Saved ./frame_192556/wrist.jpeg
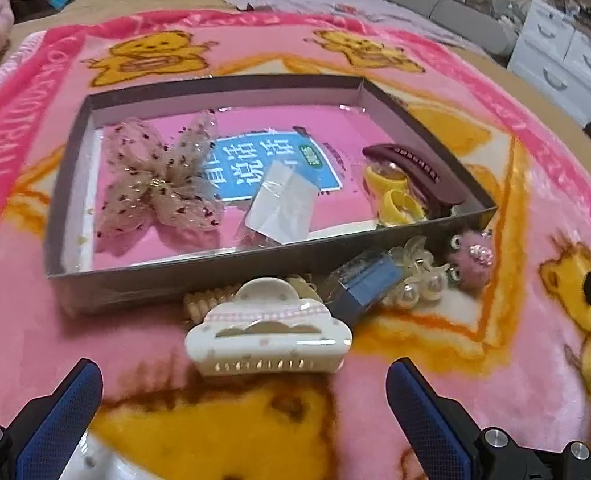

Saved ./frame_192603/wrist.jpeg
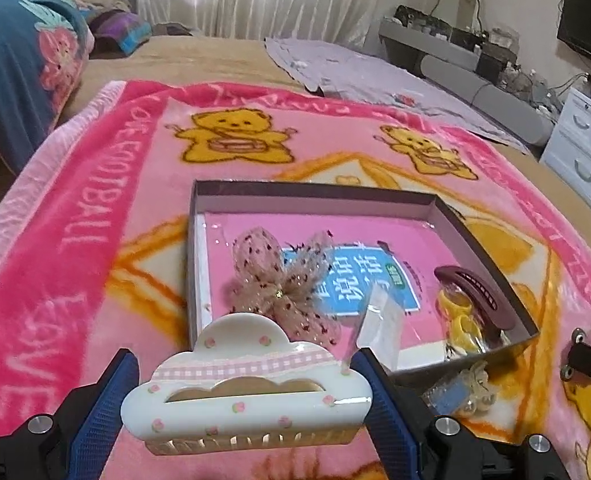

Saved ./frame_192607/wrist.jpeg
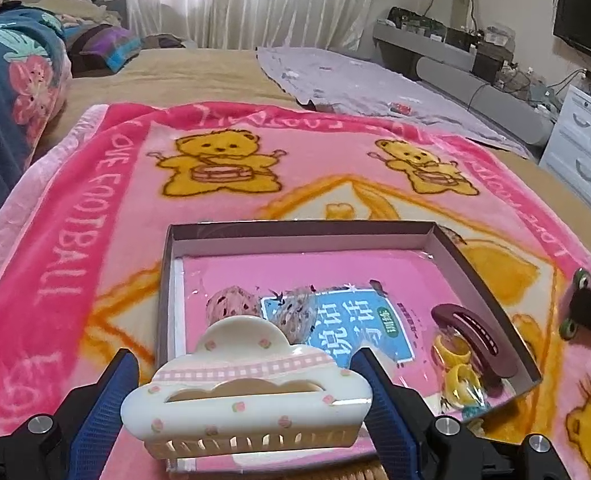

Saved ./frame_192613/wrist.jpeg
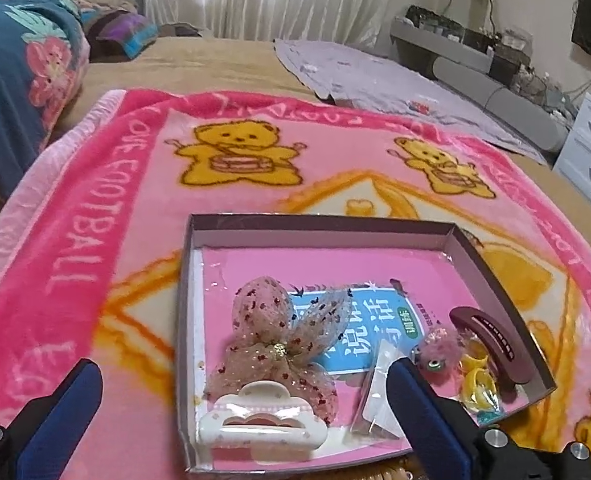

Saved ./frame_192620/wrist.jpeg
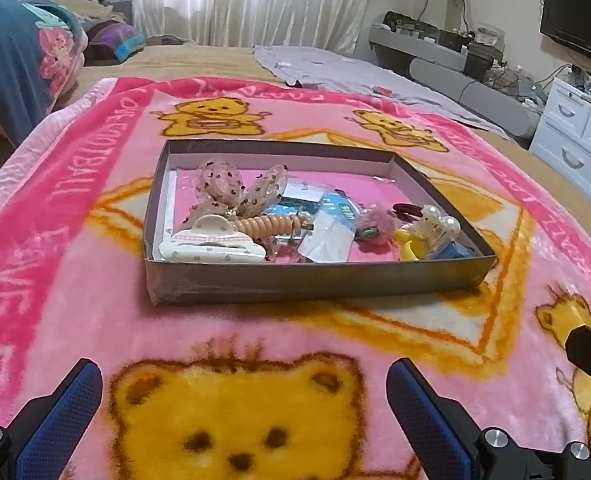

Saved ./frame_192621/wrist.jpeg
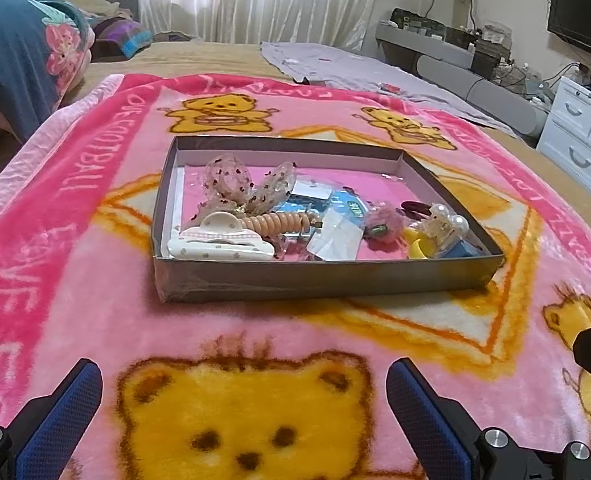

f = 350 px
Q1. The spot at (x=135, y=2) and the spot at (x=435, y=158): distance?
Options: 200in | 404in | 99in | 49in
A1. 99in

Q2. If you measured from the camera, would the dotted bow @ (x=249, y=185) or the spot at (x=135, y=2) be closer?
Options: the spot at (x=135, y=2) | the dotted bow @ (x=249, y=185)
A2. the dotted bow @ (x=249, y=185)

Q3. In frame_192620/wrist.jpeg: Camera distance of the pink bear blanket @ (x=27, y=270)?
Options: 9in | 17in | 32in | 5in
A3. 9in

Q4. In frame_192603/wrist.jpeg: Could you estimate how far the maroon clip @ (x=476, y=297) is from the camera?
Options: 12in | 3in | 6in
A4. 12in

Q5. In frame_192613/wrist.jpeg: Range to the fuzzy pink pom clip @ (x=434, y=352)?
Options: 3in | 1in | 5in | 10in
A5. 10in

